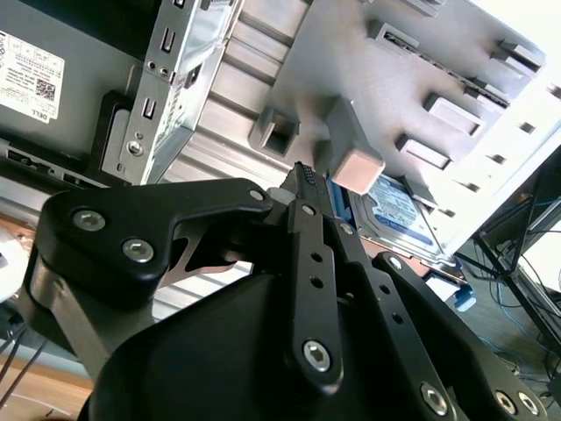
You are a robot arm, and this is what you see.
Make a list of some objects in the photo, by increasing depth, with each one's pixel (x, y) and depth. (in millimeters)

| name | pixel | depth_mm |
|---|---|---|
| black metal frame | [319, 328] | 70 |
| silver metal computer case | [107, 92] | 191 |
| black metal frame | [534, 298] | 1126 |

